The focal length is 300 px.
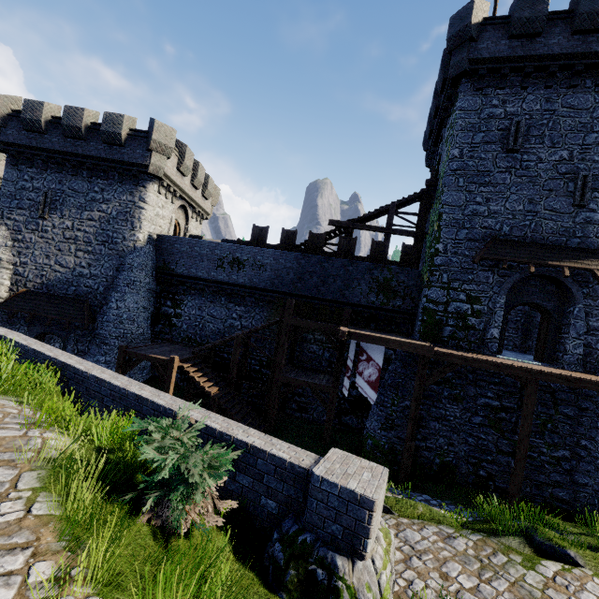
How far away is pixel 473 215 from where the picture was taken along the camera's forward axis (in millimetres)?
15062

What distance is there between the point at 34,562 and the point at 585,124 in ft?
71.9

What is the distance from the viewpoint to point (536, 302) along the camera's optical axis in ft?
48.4

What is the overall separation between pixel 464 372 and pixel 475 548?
29.2ft

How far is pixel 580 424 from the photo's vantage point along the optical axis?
42.9 ft

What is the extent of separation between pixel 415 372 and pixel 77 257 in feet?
70.7

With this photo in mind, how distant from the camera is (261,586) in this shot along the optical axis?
4180 millimetres

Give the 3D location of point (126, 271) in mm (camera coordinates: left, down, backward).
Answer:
(10991, -1757, -19062)

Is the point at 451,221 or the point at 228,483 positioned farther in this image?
the point at 451,221

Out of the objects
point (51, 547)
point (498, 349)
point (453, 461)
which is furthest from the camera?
point (498, 349)

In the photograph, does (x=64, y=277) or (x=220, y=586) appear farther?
(x=64, y=277)

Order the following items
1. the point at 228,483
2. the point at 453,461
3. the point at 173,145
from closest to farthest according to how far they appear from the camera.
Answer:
the point at 228,483 < the point at 453,461 < the point at 173,145

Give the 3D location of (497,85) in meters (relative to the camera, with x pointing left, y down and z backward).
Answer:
(-9.95, -10.75, -15.05)

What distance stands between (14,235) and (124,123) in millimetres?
10271

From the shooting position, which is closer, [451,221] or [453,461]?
[453,461]

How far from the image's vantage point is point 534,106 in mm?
14562

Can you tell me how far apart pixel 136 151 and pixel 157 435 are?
809 inches

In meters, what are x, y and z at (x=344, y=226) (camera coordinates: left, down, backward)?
(-2.97, -4.80, -19.58)

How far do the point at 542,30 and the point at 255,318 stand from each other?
2072 cm

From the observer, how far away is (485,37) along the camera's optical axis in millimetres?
14867

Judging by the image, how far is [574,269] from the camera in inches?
532

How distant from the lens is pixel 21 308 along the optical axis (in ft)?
61.0

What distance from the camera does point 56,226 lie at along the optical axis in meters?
19.4
